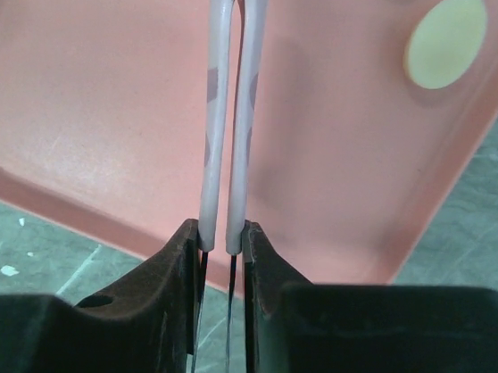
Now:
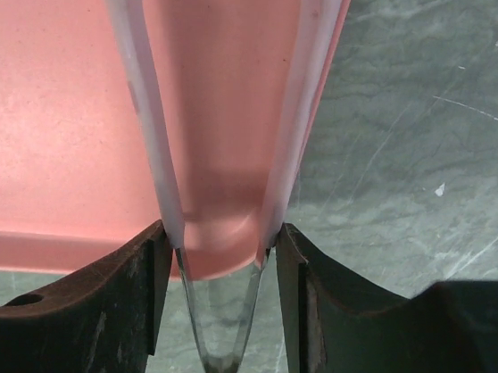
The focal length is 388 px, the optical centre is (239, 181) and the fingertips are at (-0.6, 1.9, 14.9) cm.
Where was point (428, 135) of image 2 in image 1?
out of view
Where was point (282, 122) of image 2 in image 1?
[407, 212]
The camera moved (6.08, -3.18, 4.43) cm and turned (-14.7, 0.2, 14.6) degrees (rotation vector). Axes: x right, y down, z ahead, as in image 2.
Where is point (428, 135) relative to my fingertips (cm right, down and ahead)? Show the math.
In image 1: out of view, so can't triangulate
Estimated depth ≈ 16.0 cm
Right of the camera = (x - centre x) * depth / focal length = (428 - 239) * 16.0 / 388 = 7.8 cm
Down from the camera = (y - centre y) * depth / focal length = (135 - 181) * 16.0 / 388 = -1.9 cm
From the fingertips = (right, down, depth) - fingertips = (7.8, -1.9, 16.0) - (-0.6, 1.9, 14.9) = (8.4, -3.8, 1.1) cm
Between the fingers? no
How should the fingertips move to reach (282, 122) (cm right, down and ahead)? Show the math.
In image 1: (407, 212)
Lens distortion: small
Corrected for the turn = (407, 212) rotated by (14.7, -0.2, -14.6) degrees = (399, 68)
Parallax in x = 399 - 282 = 117 px
Pixels from centre = 399 - 239 = 160 px
Depth = (focal length * move right - pixels from centre * move ahead) / parallax = (388 * 6.08 - 160 * 4.43) / 117 = (2359.04 - 708.8) / 117 = 1650.24 / 117 = 14.1 cm
Right of the camera = (x - centre x) * depth / focal length = (282 - 239) * 14.1 / 388 = 1.6 cm
Down from the camera = (y - centre y) * depth / focal length = (122 - 181) * 14.1 / 388 = -2.1 cm
From the fingertips = (right, down, depth) - fingertips = (1.6, -2.1, 14.1) - (-0.6, 1.9, 14.9) = (2.2, -4.0, -0.8) cm
Between the fingers? no
